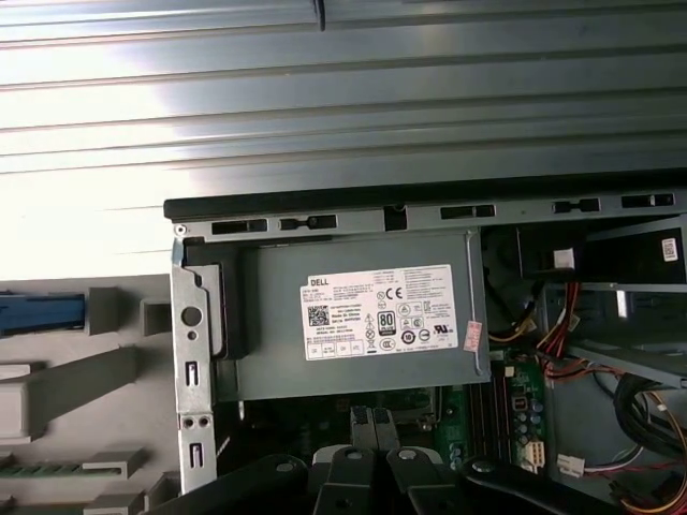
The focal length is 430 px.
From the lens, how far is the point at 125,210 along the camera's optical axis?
0.375m

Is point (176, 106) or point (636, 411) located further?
point (176, 106)

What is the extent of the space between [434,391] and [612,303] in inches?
6.93

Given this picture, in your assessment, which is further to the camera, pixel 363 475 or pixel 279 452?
pixel 279 452

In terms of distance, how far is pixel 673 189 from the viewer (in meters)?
0.211

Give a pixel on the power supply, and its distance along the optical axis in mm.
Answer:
(365, 311), 215 mm

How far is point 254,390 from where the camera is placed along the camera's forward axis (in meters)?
0.212

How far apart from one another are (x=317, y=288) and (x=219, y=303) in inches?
1.89

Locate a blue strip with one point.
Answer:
(43,311)

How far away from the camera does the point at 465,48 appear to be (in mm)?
386

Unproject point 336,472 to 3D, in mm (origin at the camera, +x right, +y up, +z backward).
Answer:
(-2, -49, -100)

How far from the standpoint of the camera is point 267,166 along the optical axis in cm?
37.9

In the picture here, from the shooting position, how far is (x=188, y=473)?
195mm

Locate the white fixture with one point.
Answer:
[13, 410]

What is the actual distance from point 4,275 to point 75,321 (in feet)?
0.376

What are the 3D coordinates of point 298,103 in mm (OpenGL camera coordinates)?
(-40, 144, -381)

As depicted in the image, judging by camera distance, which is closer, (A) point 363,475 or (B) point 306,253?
(A) point 363,475

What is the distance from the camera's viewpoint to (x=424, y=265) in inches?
8.52

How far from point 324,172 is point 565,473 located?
13.03 inches

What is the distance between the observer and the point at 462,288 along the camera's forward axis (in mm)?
216
